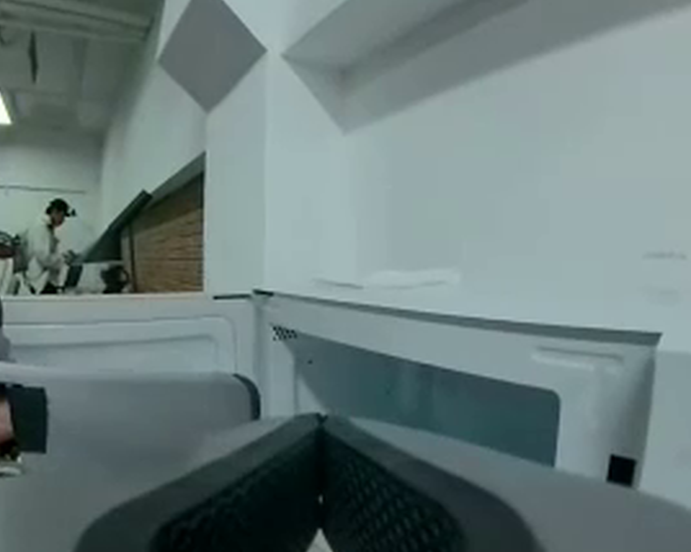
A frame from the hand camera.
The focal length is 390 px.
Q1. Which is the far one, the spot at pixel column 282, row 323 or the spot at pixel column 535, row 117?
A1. spot at pixel column 535, row 117

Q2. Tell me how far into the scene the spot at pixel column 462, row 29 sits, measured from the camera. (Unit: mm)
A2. 574

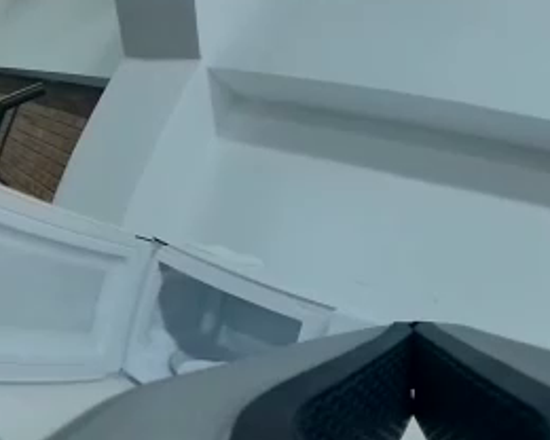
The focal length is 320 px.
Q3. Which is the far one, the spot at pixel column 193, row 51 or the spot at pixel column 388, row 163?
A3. spot at pixel column 193, row 51

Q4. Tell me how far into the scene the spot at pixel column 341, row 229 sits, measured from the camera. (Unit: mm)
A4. 816

